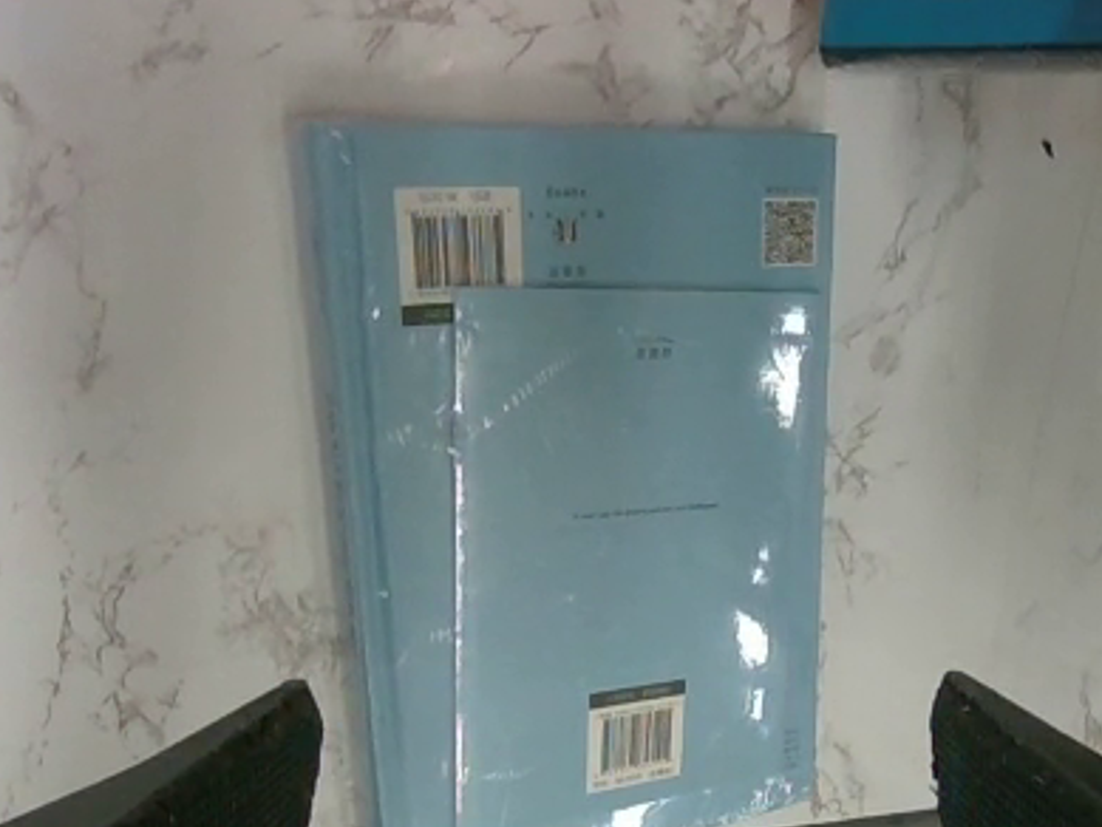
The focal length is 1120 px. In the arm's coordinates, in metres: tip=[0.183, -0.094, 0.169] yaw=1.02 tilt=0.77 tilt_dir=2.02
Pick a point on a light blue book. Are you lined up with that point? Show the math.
Light blue book: at (584, 522)
Where the gripper would land if lowered vertically: (343, 497)
Gap right in the picture ≈ 0.065 m
Gap up in the picture ≈ -0.013 m
Picture right, in the arm's axes = (cos(yaw), sin(yaw)) = (cos(1.02), sin(1.02)) = (0.523, 0.852)
Picture up, in the arm's axes = (-sin(yaw), cos(yaw)) = (-0.852, 0.523)
Move = gap right × picture right + gap up × picture up = 0.065 × (0.523, 0.852) + (-0.013) × (-0.852, 0.523) = (0.045, 0.049) m
Target = tip + move = (0.183, -0.094) + (0.045, 0.049) = (0.228, -0.045) m
Length of the move = √(0.045² + 0.049²) = 0.067 m
Lined up (within 0.02 m)? 0.067 ≥ 0.02, so no
